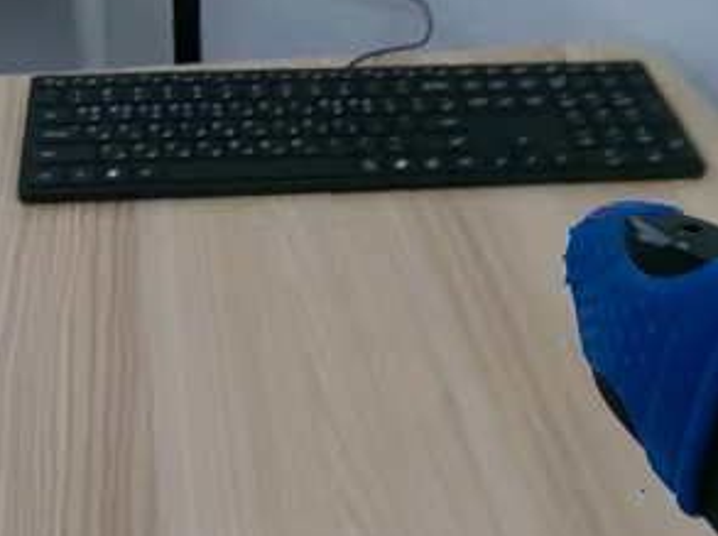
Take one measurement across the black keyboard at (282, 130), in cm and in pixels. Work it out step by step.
Physical size ≈ 41.4 cm
Endpoints: (21, 140), (677, 115)
Size in the image = sqrt((677 - 21)^2 + (140 - 115)^2) = 656 px
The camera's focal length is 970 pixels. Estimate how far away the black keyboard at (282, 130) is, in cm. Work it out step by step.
Distance from the camera = focal length * physical size / size in the image = 970 * 41.4 / 656 = 61.2 cm
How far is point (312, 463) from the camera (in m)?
0.418
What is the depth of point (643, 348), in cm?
10.1
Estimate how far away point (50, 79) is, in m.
0.627
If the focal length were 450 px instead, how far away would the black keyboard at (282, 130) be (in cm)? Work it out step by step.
Distance from the camera = focal length * physical size / size in the image = 450 * 41.4 / 656 = 28.4 cm
